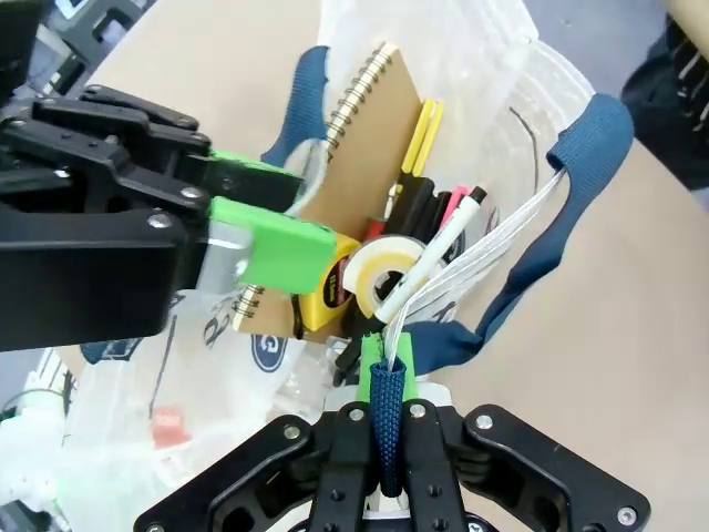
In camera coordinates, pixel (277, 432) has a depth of 9.7cm.
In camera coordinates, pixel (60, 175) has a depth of 8.6cm.
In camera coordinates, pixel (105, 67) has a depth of 39.5cm.
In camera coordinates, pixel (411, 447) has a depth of 9.1cm.
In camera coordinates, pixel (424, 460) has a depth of 8.4cm.
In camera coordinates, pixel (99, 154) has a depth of 8.9cm.
